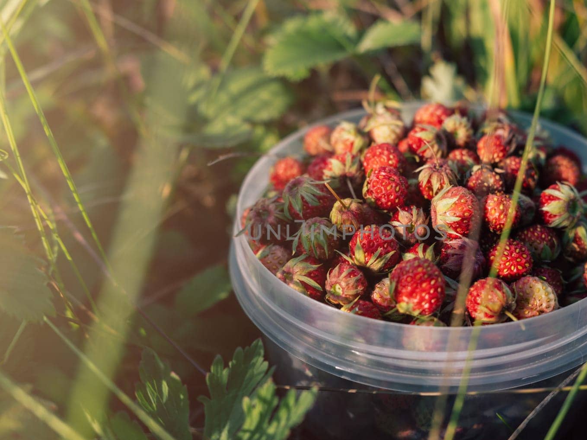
**Question:** I need the actual distance from the green leaf at x=164, y=397 to the surface at x=92, y=326, not the on-screen one. Roughly is fine. Write numbers in words.
**Answer:** four centimetres

**Question:** How far does the green leaf at x=164, y=397 lie from the point of view of this shot? Roughly is fine. Write numbers in words.
**Answer:** twenty-one centimetres

**Question:** Tell me how far into the scene the red strawberry at x=418, y=287 sits, measured from the camera. Roughly is fine. Write numbers in words.
**Answer:** nineteen centimetres

